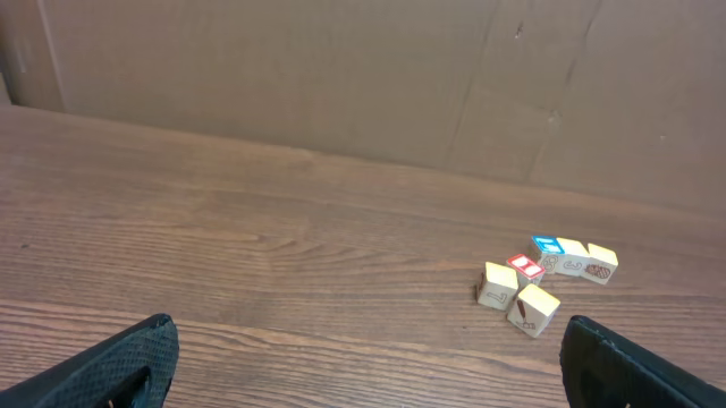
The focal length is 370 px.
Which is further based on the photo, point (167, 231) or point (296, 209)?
point (296, 209)

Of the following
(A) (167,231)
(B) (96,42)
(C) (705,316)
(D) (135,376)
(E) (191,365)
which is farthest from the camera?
(B) (96,42)

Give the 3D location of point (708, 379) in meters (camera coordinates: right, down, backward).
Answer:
(0.301, 0.153, -0.321)

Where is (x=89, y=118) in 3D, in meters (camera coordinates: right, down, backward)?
(-0.436, -0.137, -0.574)

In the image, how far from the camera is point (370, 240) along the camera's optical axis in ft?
1.36

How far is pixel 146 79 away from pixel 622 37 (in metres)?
0.72

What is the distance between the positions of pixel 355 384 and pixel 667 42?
2.102ft

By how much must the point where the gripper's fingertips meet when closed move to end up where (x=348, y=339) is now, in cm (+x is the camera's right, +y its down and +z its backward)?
(-1.2, 7.4, -19.9)

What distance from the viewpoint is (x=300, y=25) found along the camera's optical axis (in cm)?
53.1

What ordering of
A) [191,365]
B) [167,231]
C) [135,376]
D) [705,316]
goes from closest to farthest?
[135,376] < [191,365] < [167,231] < [705,316]

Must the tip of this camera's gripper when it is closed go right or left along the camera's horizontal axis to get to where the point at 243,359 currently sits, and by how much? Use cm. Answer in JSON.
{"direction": "left", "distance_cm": 8.7}

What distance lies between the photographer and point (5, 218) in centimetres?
35.0

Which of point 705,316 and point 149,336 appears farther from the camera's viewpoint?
point 705,316

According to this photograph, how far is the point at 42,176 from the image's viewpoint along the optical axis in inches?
16.59

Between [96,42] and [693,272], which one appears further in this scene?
[96,42]

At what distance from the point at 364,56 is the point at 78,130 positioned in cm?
43.5

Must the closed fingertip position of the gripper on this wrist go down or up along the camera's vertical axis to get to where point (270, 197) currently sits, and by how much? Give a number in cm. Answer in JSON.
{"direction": "up", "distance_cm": 4.3}

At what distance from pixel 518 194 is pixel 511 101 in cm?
14.9

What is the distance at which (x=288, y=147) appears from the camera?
60.4 cm

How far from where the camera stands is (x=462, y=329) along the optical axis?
1.064 ft

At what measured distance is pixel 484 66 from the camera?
55.2 cm

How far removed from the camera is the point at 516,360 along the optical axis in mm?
303

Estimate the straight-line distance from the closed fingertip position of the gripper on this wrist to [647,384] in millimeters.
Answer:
59

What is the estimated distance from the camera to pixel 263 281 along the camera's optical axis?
1.097 ft

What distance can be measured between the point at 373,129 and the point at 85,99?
0.48 metres

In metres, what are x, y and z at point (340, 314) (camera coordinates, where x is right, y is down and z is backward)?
(-0.021, 0.094, -0.315)

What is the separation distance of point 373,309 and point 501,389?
0.387 feet
